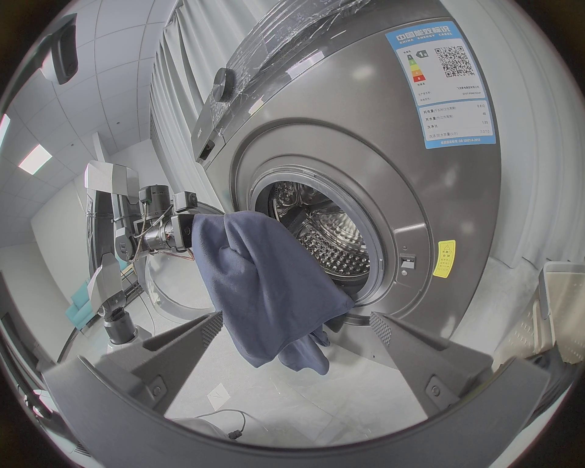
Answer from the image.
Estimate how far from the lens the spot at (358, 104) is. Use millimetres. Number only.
119

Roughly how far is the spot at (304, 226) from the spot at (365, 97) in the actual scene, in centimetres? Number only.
56.4

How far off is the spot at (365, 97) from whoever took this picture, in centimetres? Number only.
11.1

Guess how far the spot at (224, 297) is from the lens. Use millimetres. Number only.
185

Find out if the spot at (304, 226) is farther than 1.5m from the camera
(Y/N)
N

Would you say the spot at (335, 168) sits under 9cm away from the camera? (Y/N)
N

